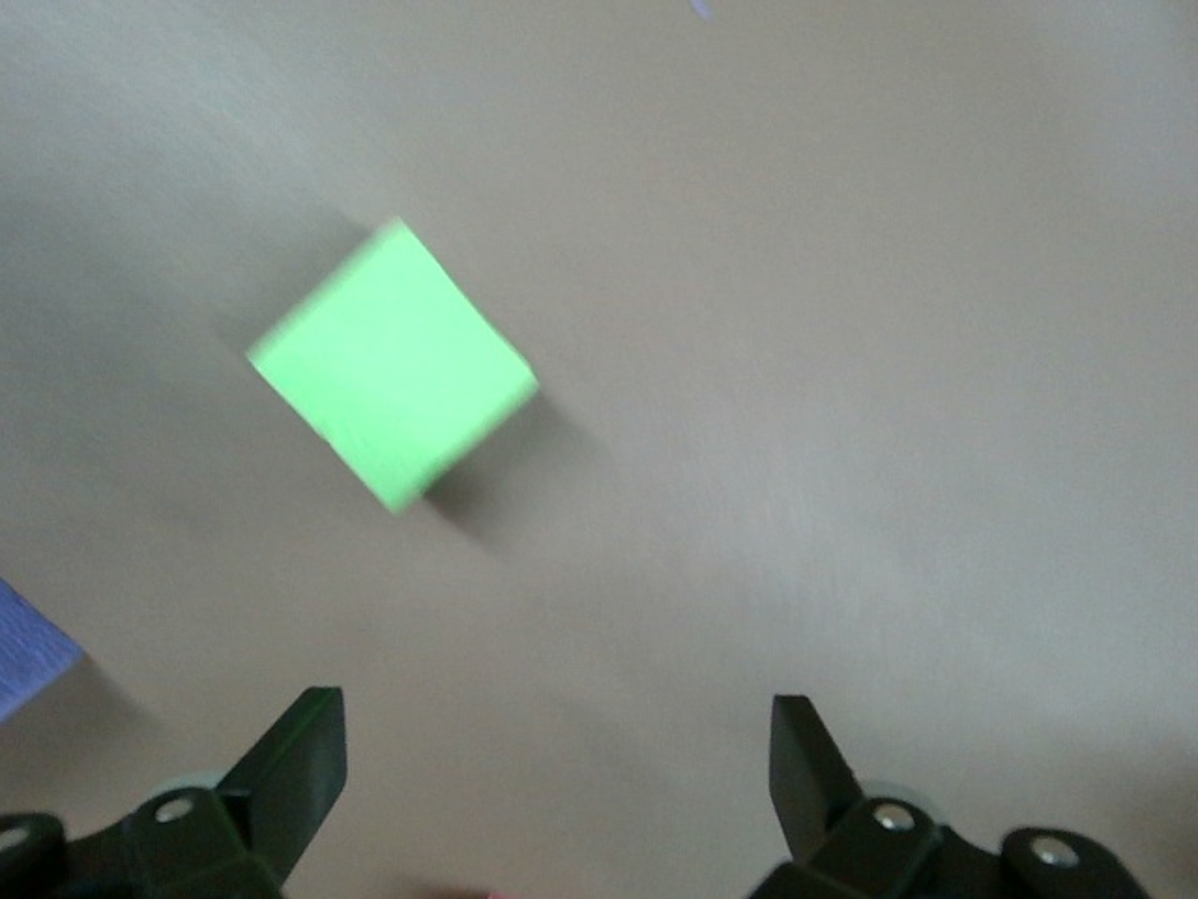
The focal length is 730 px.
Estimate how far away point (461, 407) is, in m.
0.215
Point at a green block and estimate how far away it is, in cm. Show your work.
Pixel: (384, 360)
Opposite edges: (321, 285), (467, 450)
Apparent size = √((467 - 321)² + (450 - 285)²) = 220 px
True size ≈ 6.3 cm
Depth = focal length · true size / apparent size = 730 · 6.3 / 220 = 20.9 cm
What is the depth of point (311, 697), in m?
0.142
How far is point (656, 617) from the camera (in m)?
0.296
